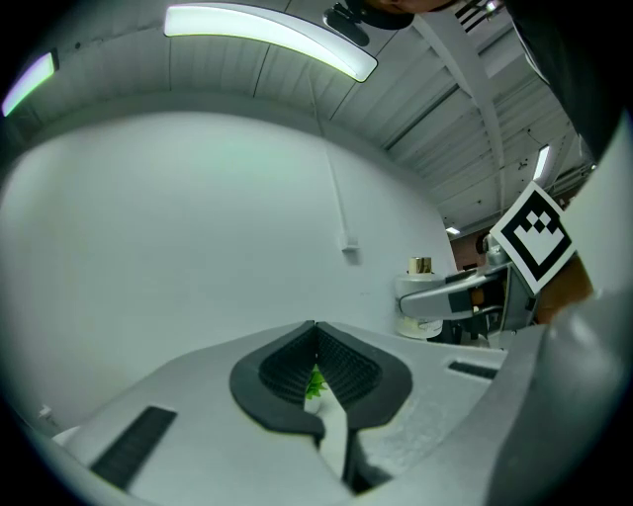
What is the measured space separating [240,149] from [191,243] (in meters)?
0.578

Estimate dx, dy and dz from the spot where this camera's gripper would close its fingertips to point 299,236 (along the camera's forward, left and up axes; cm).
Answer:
(56.4, 8.4, 12.4)

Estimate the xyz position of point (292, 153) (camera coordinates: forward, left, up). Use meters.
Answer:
(0.834, 0.148, 0.620)

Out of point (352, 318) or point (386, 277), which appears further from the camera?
point (386, 277)

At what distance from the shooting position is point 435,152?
1.600m

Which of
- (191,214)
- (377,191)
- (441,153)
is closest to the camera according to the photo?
(191,214)

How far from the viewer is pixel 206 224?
1.650 ft

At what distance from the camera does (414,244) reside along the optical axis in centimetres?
117.5

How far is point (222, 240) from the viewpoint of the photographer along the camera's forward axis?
20.33 inches

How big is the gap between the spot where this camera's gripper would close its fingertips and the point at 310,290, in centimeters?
51.8

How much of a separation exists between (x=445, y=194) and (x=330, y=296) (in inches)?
135.45

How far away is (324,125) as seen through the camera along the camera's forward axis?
1171mm

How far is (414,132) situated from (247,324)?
2.395 m

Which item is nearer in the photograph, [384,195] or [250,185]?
[250,185]

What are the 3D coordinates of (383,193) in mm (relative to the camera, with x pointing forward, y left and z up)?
(1184, -585, 513)

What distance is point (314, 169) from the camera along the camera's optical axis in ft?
2.848

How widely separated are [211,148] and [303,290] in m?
0.863

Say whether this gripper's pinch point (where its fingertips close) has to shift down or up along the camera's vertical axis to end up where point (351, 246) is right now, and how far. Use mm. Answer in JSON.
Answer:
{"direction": "up", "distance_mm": 81}

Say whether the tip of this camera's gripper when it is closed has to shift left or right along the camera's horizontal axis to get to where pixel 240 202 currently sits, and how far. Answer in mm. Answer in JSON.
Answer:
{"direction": "left", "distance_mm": 337}

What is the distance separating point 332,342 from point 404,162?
8.483ft

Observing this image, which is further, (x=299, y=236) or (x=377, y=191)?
(x=377, y=191)

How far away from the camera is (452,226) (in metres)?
3.472

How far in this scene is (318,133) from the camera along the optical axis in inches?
41.64

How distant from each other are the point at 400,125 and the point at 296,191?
1681 mm

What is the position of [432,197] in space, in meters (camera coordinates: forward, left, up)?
(2.076, -1.987, 0.937)

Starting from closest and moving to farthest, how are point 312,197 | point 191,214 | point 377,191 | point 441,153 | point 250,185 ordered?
point 191,214 → point 250,185 → point 312,197 → point 377,191 → point 441,153

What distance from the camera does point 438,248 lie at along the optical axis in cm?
148.0
